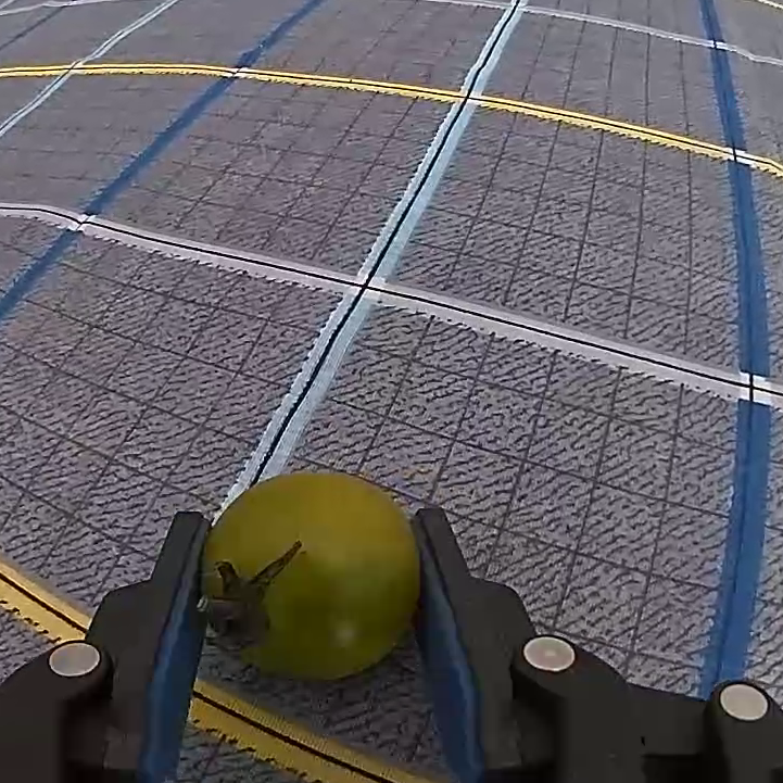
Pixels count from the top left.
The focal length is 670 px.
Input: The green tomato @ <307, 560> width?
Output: Just about 3.3 cm.
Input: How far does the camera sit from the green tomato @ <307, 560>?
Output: 9.5 cm, roughly.
